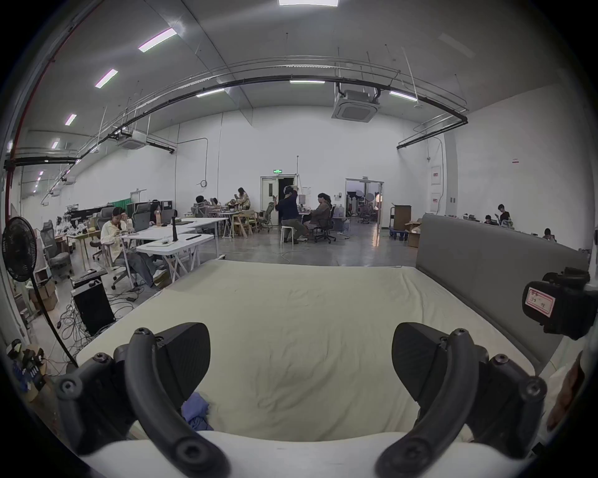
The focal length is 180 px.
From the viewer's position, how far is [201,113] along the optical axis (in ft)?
18.782

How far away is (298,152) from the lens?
6.486 metres

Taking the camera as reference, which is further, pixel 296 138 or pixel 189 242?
pixel 296 138

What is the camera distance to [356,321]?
774 mm

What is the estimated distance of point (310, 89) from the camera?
4726mm

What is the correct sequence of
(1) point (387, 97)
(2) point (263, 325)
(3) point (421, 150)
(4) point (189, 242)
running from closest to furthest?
(2) point (263, 325)
(4) point (189, 242)
(1) point (387, 97)
(3) point (421, 150)

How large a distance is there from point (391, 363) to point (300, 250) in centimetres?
346.9

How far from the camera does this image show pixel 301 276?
1292 millimetres

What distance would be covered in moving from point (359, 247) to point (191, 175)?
24.637 feet

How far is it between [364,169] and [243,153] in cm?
499.8

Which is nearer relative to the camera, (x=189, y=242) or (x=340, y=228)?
(x=189, y=242)

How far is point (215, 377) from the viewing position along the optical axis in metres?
0.432

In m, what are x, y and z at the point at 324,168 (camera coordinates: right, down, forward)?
(0.972, -2.819, 6.595)

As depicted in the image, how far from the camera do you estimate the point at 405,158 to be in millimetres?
6282

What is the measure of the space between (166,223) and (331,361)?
2635 millimetres

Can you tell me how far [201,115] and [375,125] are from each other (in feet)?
25.082

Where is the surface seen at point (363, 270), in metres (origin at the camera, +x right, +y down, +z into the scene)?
(0.535, 0.262, 1.410)

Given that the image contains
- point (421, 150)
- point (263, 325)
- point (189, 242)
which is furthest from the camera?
point (421, 150)

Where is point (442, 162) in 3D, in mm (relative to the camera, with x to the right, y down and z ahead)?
(5939, -3185, 5324)

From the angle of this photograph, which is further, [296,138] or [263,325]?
[296,138]

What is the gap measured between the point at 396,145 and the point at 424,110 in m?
2.071

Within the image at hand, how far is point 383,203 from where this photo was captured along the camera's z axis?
677.7 cm

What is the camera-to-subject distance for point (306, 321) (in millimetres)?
786
